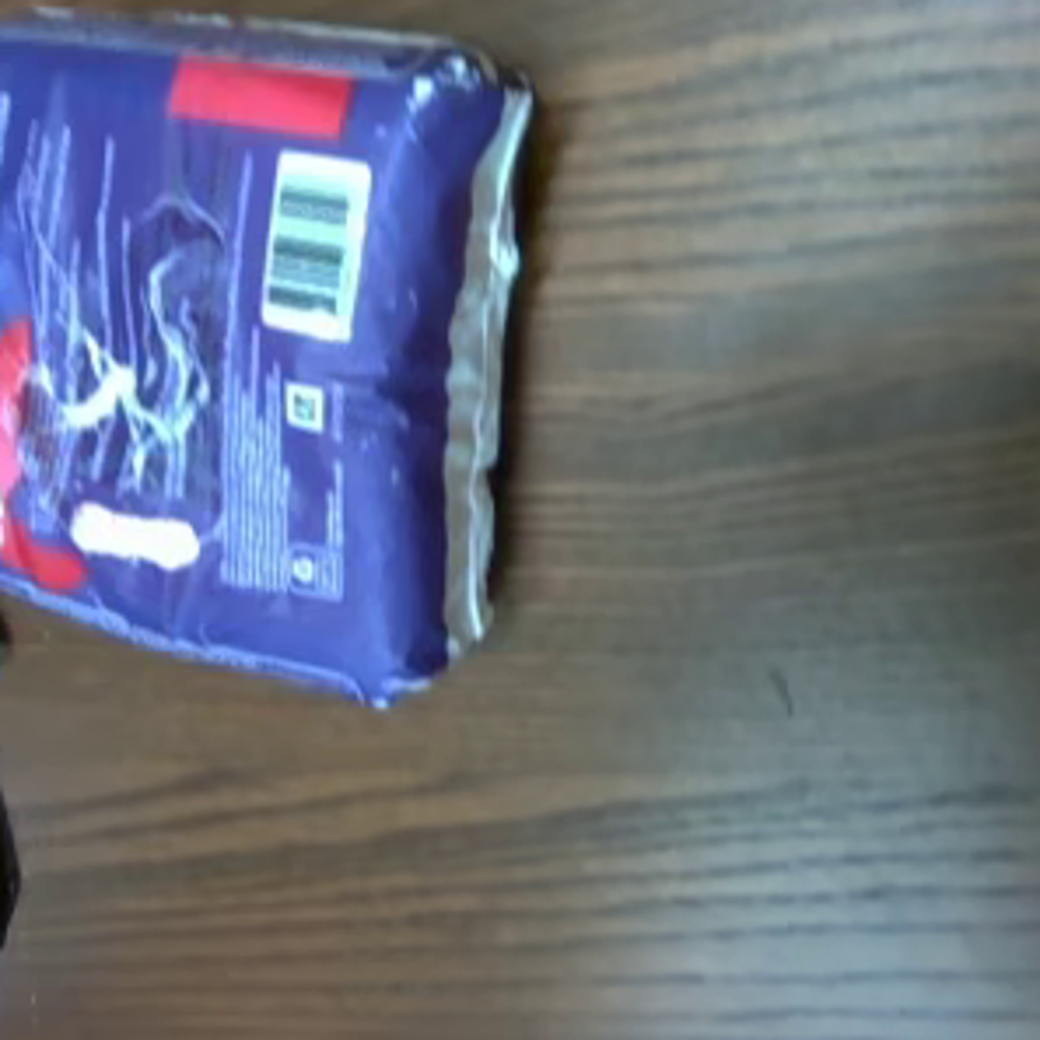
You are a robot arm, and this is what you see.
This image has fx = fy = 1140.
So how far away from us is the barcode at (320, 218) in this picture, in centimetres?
21.2 cm.
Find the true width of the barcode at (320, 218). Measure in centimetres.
1.8 cm.
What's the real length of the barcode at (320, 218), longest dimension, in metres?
0.033 m.
